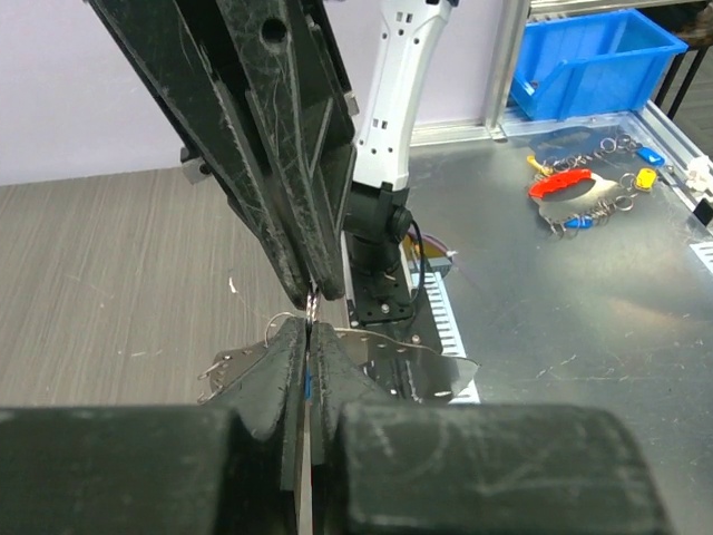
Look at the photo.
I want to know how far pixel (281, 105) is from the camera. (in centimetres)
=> 13.9cm
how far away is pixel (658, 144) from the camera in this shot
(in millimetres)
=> 830mm
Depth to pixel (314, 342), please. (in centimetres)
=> 11.9cm
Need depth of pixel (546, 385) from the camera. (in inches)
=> 21.6in
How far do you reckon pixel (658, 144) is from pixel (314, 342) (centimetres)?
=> 89.8cm
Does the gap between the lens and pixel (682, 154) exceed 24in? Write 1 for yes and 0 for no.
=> 1
